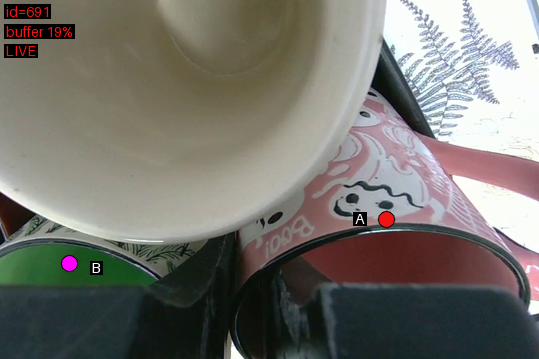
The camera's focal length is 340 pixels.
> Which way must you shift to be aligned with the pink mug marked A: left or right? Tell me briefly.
The pink mug marked A? right.
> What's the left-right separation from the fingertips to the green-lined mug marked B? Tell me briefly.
Roughly 6 centimeters left for the green-lined mug marked B.
